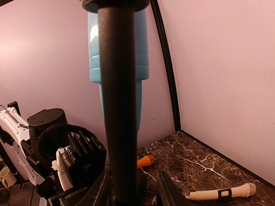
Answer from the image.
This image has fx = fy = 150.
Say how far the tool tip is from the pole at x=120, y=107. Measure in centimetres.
That's about 6.6 cm.
